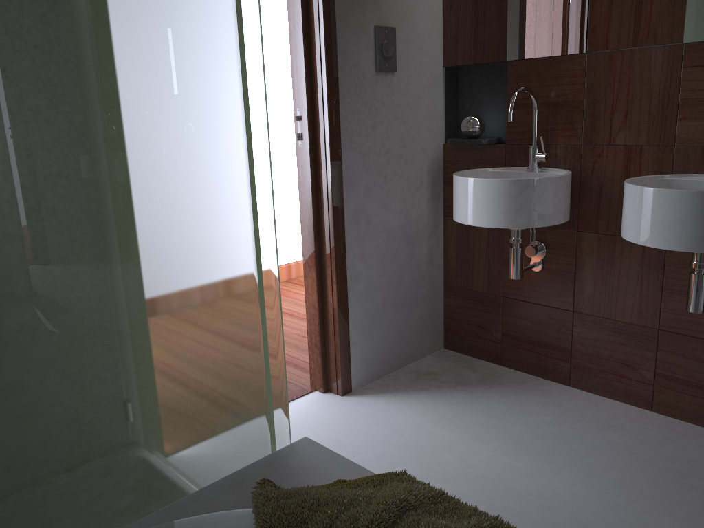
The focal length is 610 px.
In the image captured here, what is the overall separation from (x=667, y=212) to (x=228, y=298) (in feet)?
4.03

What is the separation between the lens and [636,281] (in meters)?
2.17

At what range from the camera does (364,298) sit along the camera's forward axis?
2.45m

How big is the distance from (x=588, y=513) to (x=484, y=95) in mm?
1677

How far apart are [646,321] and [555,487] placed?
73 cm

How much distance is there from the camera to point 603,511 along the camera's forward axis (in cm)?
169

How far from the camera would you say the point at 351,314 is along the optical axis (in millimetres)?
2414

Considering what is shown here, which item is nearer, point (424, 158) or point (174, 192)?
point (174, 192)

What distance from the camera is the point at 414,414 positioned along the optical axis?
2.28 meters

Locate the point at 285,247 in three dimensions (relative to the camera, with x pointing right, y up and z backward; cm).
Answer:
(-45, 11, -416)

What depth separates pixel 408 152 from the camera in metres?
2.51

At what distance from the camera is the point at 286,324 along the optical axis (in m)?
3.29

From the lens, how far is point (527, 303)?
251 centimetres

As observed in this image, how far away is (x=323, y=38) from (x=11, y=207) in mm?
1511

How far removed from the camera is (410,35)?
241 centimetres

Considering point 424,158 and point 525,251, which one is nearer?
point 525,251

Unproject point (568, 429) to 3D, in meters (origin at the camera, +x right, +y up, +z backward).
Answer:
(0.75, -0.58, -2.13)

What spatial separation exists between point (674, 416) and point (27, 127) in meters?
2.20

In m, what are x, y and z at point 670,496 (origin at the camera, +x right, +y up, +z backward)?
(0.91, -0.67, -1.74)

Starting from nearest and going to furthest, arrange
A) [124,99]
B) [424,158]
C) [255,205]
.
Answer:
1. [124,99]
2. [255,205]
3. [424,158]

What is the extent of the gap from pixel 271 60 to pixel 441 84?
1.63 m

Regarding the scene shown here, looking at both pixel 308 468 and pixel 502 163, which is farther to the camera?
pixel 502 163

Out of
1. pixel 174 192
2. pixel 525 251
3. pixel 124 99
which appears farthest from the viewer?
pixel 525 251
